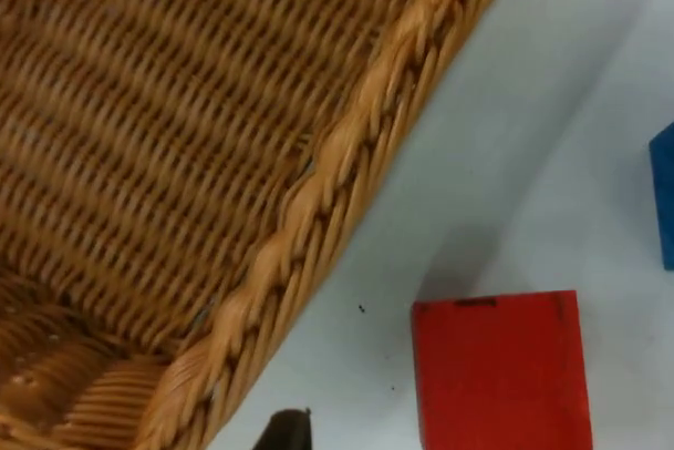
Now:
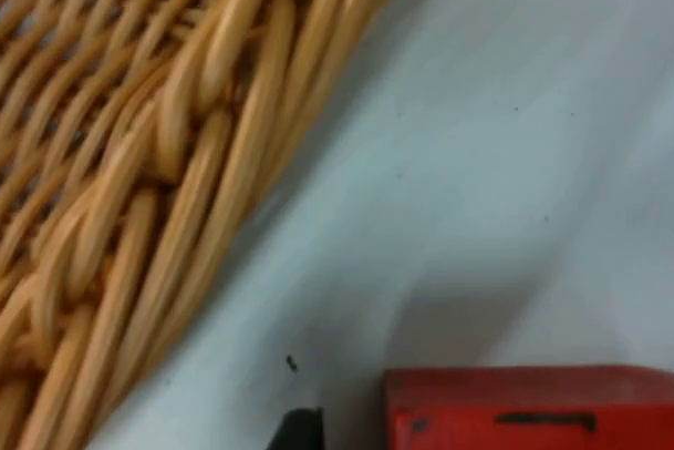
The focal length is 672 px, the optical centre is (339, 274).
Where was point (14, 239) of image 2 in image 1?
[224, 250]
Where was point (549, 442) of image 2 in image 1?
[479, 312]
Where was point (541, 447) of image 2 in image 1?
[476, 314]
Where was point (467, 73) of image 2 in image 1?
[447, 152]
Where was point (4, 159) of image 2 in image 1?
[216, 210]
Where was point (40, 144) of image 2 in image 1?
[232, 202]
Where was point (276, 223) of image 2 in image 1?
[350, 235]
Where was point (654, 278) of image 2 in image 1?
[550, 253]
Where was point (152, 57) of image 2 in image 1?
[286, 155]
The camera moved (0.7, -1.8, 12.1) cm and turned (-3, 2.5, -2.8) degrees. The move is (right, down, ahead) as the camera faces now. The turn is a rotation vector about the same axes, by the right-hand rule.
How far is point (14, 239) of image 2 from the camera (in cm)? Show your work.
Match in image 1: (224, 250)
Lens distortion: small
Corrected for the turn = (224, 250) rotated by (3, -2.5, 2.8) degrees = (195, 208)
Disparity in x = 195 - 14 = 181 px
Pixels from centre = 195 - 339 = -144 px
Depth = (focal length * move right - pixels from centre * move ahead) / disparity = (672 * 0.7 - (-144) * 12.1) / 181 = (470.4 - (-1742.4)) / 181 = 2212.8 / 181 = 12.2 cm
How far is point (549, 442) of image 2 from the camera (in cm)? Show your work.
Match in image 1: (479, 312)
Lens distortion: small
Corrected for the turn = (479, 312) rotated by (3, -2.5, 2.8) degrees = (447, 283)
Disparity in y = 283 - 442 = -159 px
Pixels from centre = 283 - 274 = 9 px
Depth = (focal length * move down - pixels from centre * move ahead) / disparity = (672 * (-1.8) - 9 * 12.1) / (-159) = (-1209.6 - 108.9) / (-159) = -1318.5 / (-159) = 8.3 cm
